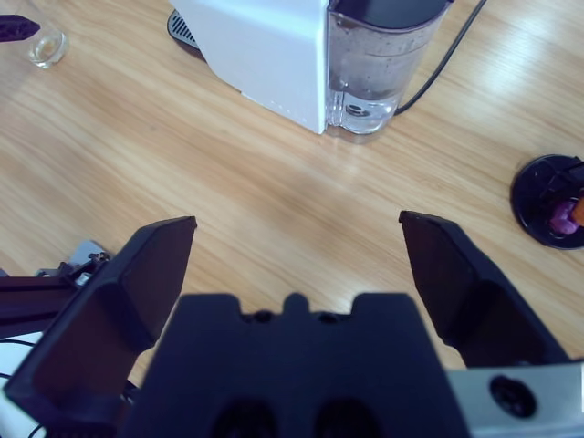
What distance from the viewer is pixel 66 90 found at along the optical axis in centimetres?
39.4

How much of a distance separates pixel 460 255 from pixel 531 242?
31.3 cm

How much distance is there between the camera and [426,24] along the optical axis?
0.175m

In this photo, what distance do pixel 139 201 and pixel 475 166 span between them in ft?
1.393

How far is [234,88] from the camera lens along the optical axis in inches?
14.50

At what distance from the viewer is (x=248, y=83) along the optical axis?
32.8 centimetres

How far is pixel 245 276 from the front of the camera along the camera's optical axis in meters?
0.328

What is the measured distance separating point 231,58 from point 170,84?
131 mm

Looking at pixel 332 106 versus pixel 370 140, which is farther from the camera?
pixel 370 140

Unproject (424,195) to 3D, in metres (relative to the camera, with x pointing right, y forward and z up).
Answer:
(0.150, 0.323, 0.043)

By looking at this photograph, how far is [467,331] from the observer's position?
3.14 inches

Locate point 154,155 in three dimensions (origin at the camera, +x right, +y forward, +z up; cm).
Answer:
(-19.4, 36.4, 10.2)

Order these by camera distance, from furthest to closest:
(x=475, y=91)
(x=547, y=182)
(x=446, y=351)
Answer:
(x=475, y=91)
(x=547, y=182)
(x=446, y=351)

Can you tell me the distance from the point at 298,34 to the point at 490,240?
0.954 feet

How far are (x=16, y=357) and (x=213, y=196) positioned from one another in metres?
0.325

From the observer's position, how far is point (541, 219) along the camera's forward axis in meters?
0.297

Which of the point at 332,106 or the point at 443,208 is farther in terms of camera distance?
the point at 443,208

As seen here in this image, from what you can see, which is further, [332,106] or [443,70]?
[443,70]

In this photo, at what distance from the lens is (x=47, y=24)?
0.388m

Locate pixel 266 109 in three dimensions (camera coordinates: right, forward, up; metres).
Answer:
(-0.043, 0.359, 0.161)

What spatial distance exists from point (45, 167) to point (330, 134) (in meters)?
0.404

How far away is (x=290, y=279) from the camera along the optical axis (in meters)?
0.322

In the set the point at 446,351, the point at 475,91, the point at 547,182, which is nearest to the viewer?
the point at 446,351
